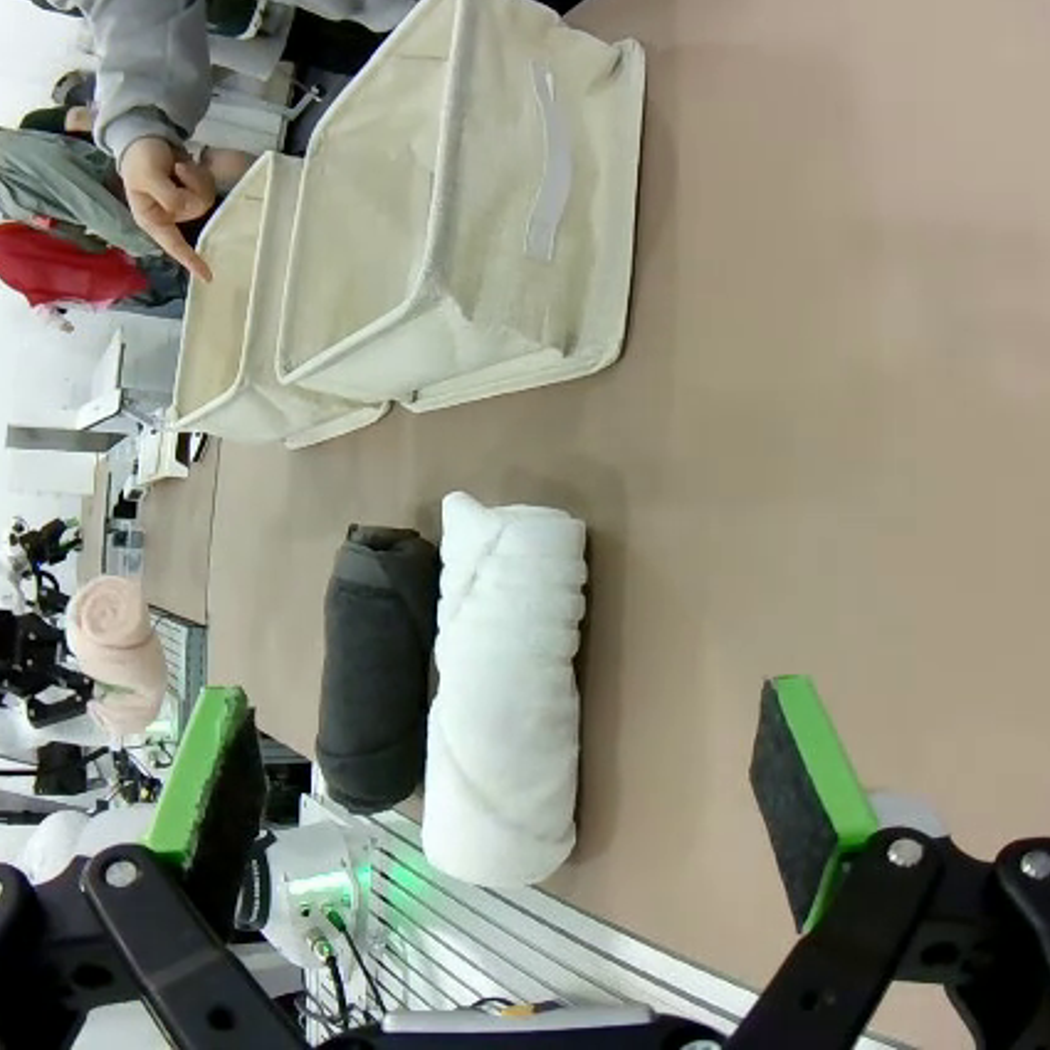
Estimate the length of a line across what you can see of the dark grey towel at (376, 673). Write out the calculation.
Physical size ≈ 21.0 cm
Endpoints: (367, 812), (386, 528)
Size in pixels = √((386 - 367)² + (812 - 528)²) = 285 px
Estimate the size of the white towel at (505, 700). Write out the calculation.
Physical size ≈ 20.8 cm
Endpoints: (496, 886), (515, 508)
Size in pixels = √((515 - 496)² + (886 - 508)²) = 378 px
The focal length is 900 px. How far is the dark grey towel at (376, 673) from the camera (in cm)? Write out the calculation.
Depth = focal length · physical size / size in pixels = 900 · 21.0 / 285 = 66.3 cm
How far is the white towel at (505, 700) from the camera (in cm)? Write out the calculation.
Depth = focal length · physical size / size in pixels = 900 · 20.8 / 378 = 49.5 cm
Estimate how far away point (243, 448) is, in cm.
117.2
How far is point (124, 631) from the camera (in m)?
0.733
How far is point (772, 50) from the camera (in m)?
0.433
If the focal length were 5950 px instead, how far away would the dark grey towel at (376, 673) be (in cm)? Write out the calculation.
Depth = focal length · physical size / size in pixels = 5950 · 21.0 / 285 = 438.4 cm
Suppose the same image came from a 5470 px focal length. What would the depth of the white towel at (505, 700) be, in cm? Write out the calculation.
Depth = focal length · physical size / size in pixels = 5470 · 20.8 / 378 = 301.0 cm
